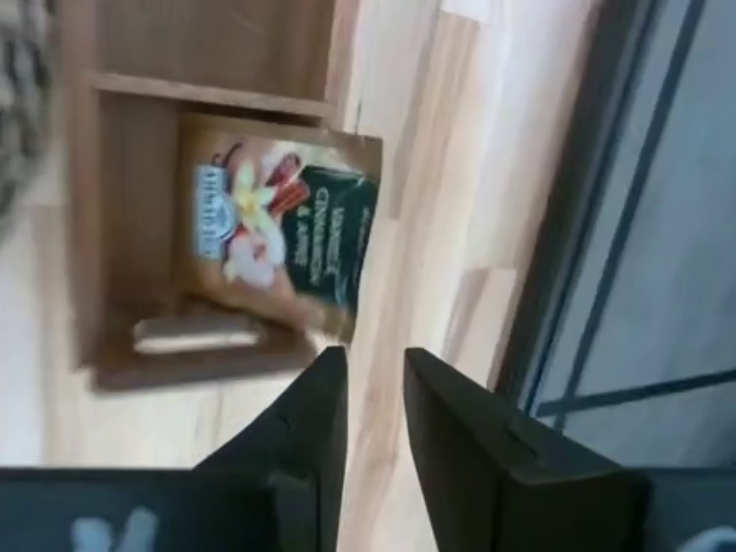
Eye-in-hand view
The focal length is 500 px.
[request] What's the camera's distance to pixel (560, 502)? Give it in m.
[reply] About 0.049 m.
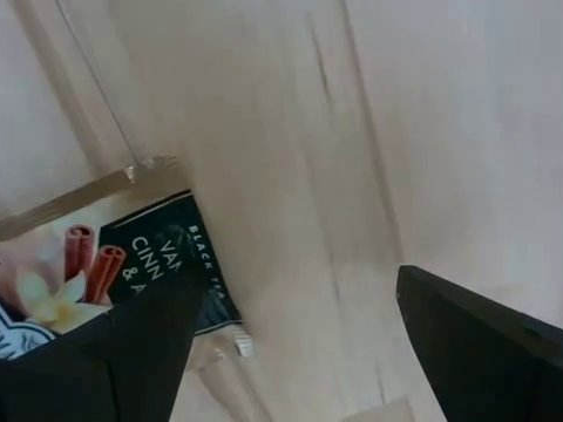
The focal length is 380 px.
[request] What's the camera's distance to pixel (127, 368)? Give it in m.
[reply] About 0.063 m.
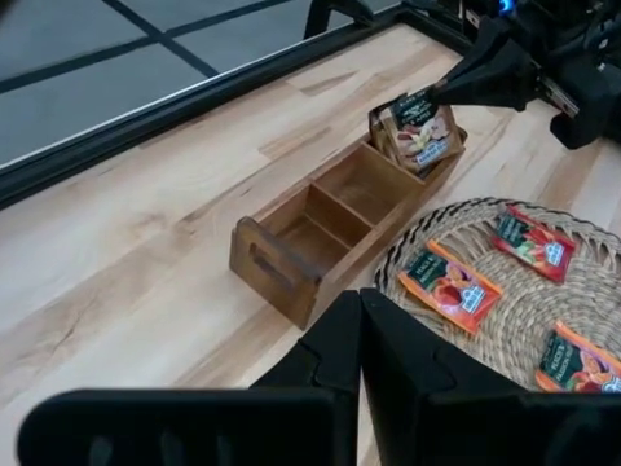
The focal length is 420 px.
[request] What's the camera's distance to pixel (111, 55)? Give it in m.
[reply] About 1.890 m.
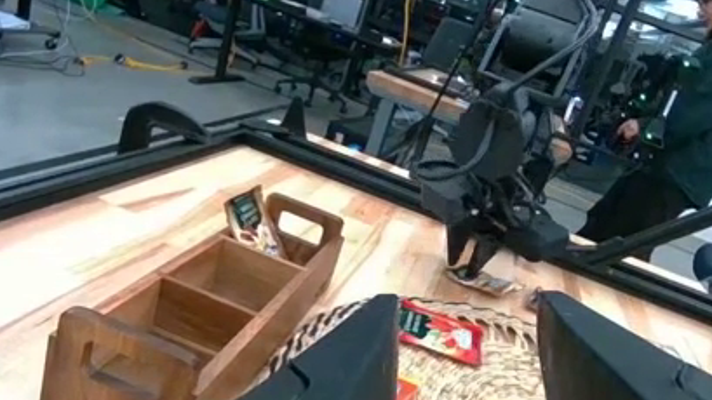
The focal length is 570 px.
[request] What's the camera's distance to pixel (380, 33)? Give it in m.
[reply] About 3.880 m.
